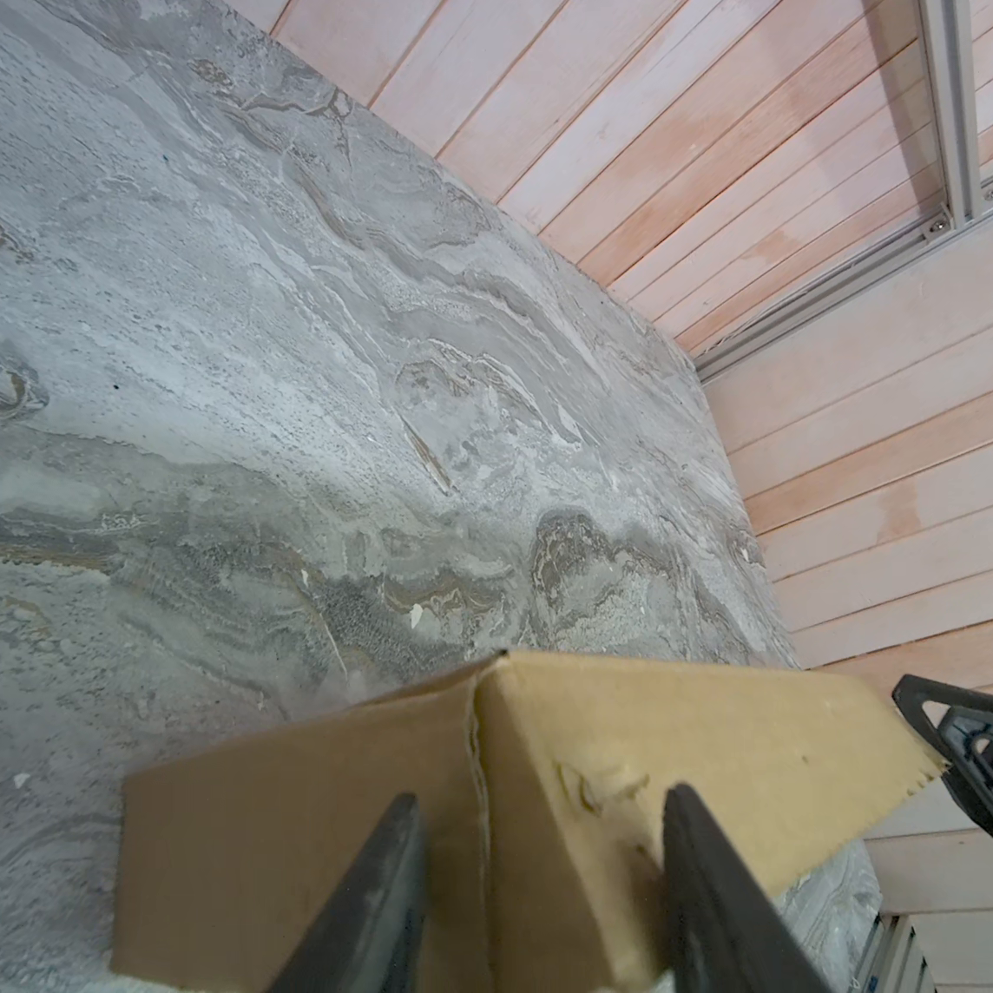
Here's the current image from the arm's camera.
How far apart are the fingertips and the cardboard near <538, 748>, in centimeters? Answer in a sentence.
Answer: The distance from the fingertips to the cardboard near <538, 748> is 1.4 centimeters.
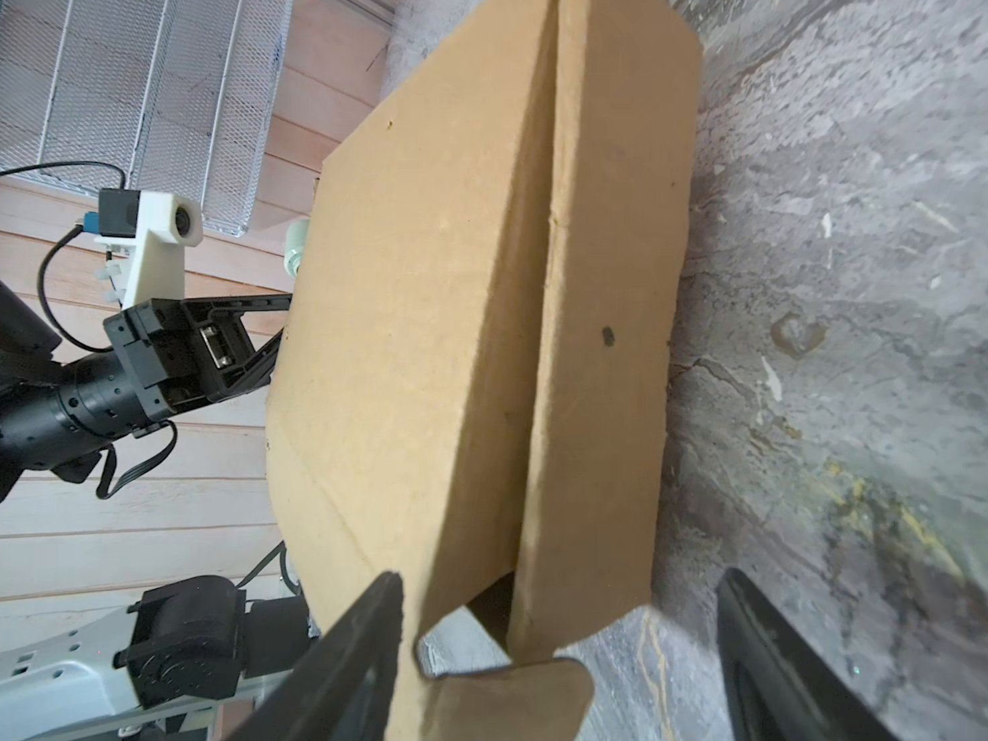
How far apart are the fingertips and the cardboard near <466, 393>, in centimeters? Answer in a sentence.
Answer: The distance from the fingertips to the cardboard near <466, 393> is 4.6 centimeters.
